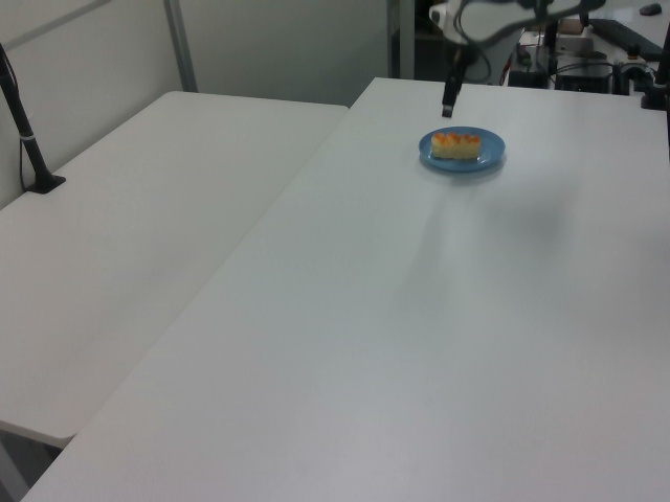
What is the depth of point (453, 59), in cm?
128.3
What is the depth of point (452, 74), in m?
1.306
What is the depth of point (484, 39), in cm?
110.7
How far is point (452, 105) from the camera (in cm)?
131.6
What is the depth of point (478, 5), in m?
1.080
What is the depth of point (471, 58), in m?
1.282
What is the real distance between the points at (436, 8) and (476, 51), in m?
0.119
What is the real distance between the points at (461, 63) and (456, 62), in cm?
0.9
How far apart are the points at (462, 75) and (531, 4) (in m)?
0.299
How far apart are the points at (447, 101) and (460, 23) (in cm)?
21.8
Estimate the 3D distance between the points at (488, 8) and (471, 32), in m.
0.050
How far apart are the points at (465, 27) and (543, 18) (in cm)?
13.7
